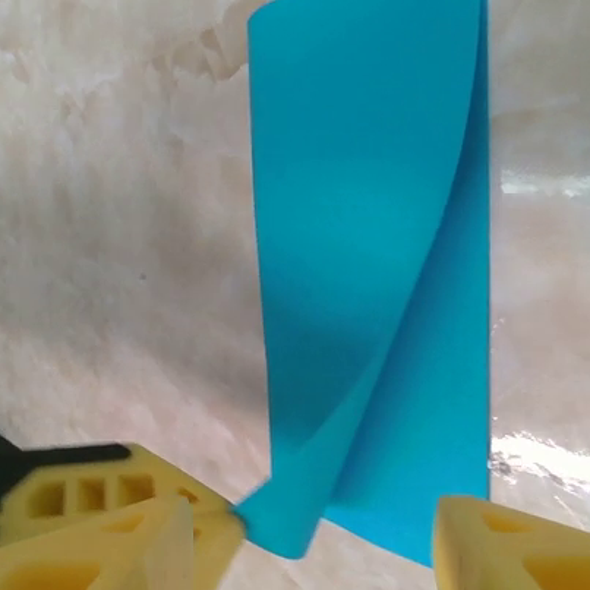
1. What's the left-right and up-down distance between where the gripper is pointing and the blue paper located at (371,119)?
Right by 0.7 inches, up by 1.8 inches
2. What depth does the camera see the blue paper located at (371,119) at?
About 7.2 inches
